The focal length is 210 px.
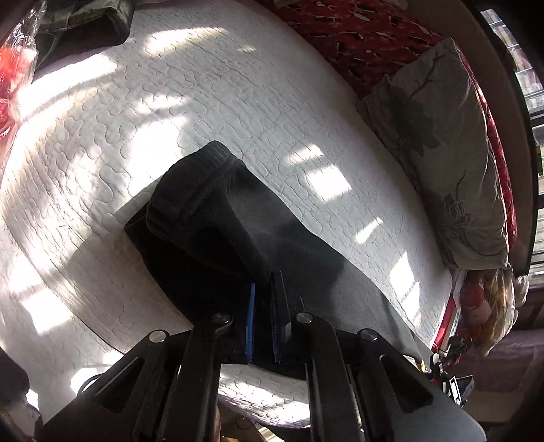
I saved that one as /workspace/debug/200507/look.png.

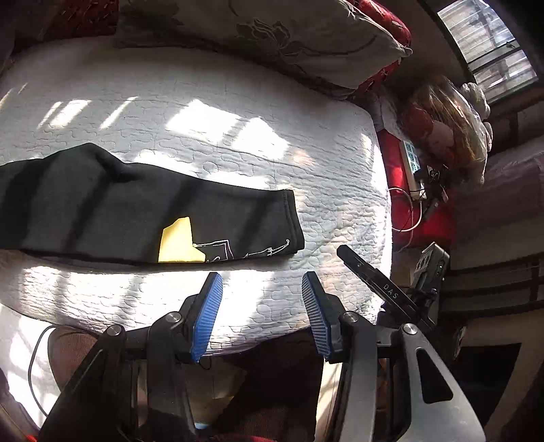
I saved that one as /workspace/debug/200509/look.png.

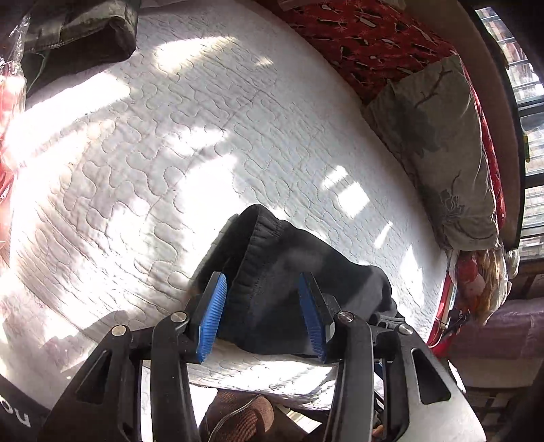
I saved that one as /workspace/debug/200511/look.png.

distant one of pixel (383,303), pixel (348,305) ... Pixel (383,303)
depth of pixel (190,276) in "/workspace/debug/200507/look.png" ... 0.167 metres
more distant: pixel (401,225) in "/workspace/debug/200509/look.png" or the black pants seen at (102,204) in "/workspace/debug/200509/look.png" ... Pixel (401,225) in "/workspace/debug/200509/look.png"
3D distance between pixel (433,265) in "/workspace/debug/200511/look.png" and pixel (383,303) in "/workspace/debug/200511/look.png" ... 0.427 metres
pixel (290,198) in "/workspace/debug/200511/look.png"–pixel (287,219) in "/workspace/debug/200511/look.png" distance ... 0.025 metres
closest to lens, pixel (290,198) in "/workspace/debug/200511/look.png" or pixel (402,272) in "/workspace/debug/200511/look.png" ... Pixel (290,198) in "/workspace/debug/200511/look.png"
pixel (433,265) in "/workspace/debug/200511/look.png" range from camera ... 0.504 metres
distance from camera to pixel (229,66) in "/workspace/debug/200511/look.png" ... 0.223 metres
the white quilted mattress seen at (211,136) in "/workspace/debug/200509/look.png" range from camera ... 0.304 metres
